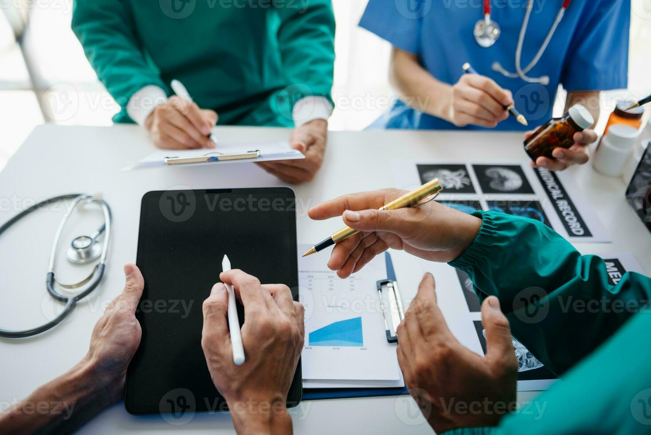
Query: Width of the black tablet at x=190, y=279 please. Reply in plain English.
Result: roughly 0.228 m
